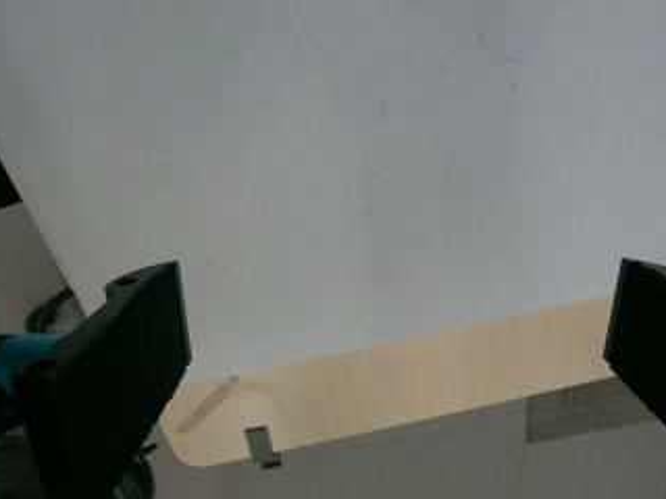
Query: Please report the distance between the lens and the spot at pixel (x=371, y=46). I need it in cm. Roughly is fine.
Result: Estimated at 27 cm.
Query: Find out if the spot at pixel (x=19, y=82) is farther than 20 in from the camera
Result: no
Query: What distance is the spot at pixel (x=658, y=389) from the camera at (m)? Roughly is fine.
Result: 0.08 m.
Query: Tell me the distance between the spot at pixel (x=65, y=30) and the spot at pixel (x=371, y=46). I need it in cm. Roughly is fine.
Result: That's roughly 17 cm.
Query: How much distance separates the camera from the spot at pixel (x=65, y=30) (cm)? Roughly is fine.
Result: I'd say 26 cm.
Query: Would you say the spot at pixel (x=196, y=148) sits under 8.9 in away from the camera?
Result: no
